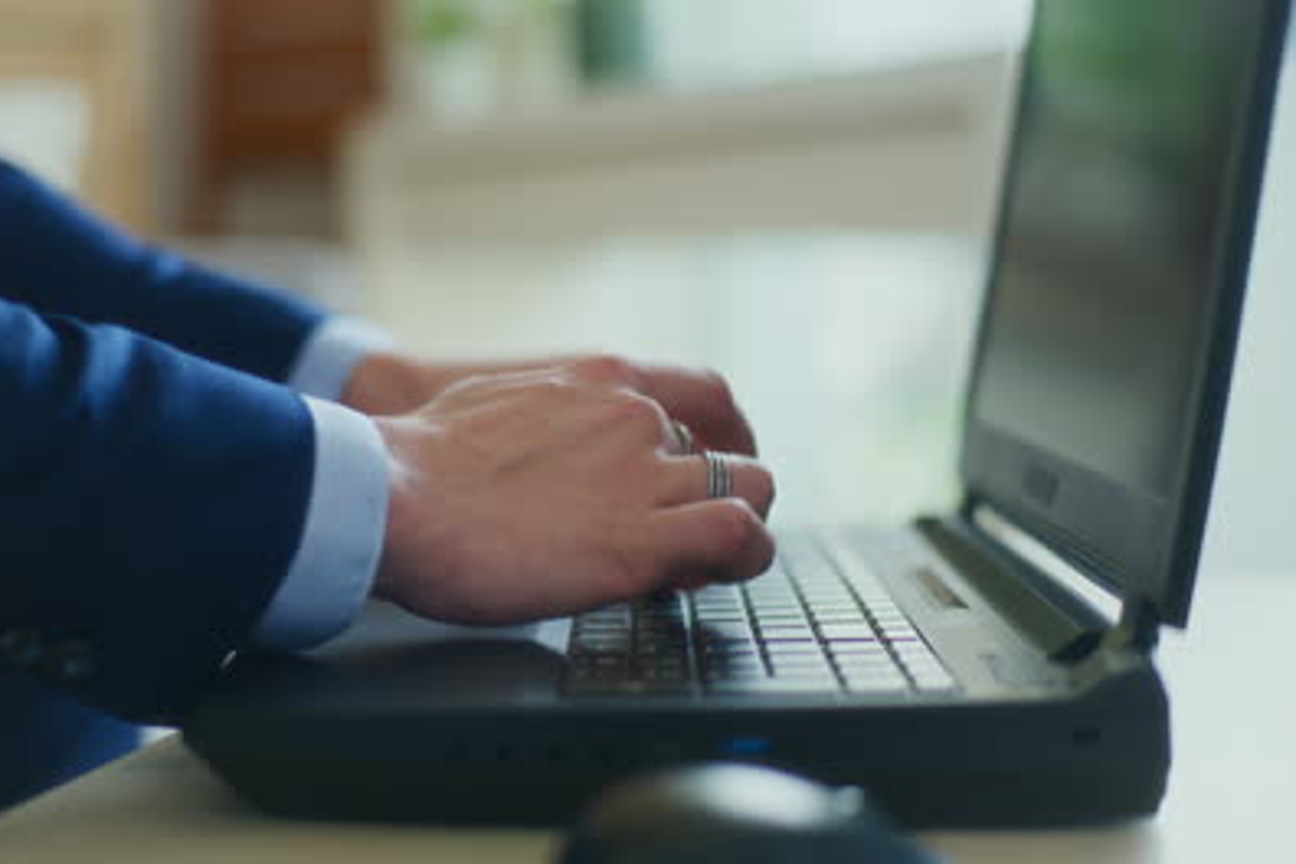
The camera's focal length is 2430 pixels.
**Question:** The laptop base seen at (636, 738) from the laptop hinge seen at (1022, 587), distance?
[a] 20.6 cm [b] 11.0 cm
**Answer:** a

**Question:** Depth estimate for the laptop base seen at (636, 738), please.
[a] 18.9 cm [b] 35.6 cm [c] 125.8 cm [d] 66.9 cm
**Answer:** d

**Question:** How far off is the spot at (574, 414) from whoever took this picture?
[a] 80.6 cm [b] 144.5 cm
**Answer:** a

**Question:** Give me the direct distance from the spot at (574, 414) to the laptop keyboard seen at (757, 639).
[a] 62.3 cm [b] 34.5 cm [c] 19.1 cm [d] 10.5 cm
**Answer:** d

